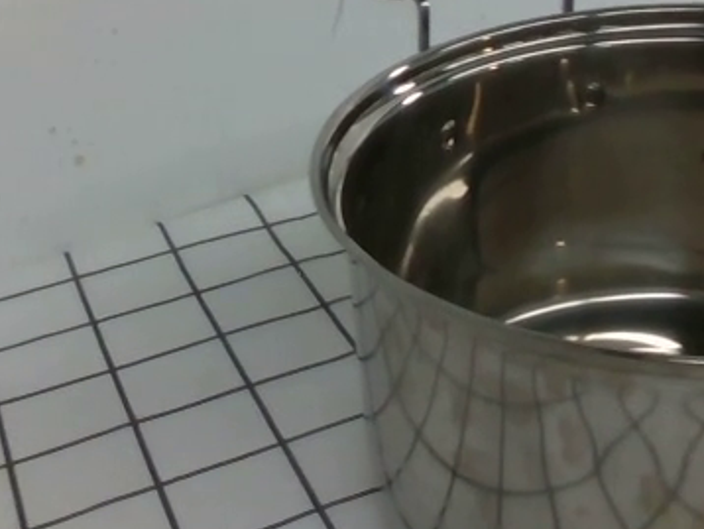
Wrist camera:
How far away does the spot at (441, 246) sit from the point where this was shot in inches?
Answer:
17.9
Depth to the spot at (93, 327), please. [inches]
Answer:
21.6
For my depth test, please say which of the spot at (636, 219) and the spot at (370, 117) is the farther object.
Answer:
spot at (636, 219)
